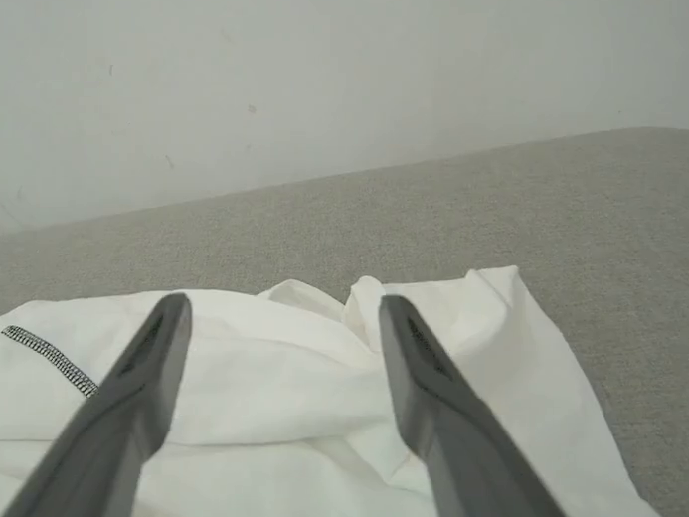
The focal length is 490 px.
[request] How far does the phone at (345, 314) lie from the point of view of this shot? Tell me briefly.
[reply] This image doesn't seem to have a phone in it.
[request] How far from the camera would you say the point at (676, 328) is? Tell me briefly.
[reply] Looking through the camera, the point at (676, 328) is about 265 mm away.
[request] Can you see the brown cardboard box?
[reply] no
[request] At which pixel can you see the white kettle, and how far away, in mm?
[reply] There isn't a white kettle in this view.
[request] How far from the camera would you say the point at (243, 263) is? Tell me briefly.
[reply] From the lens, the point at (243, 263) is about 353 mm away.
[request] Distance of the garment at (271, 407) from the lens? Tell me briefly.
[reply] From the lens, the garment at (271, 407) is about 213 mm away.
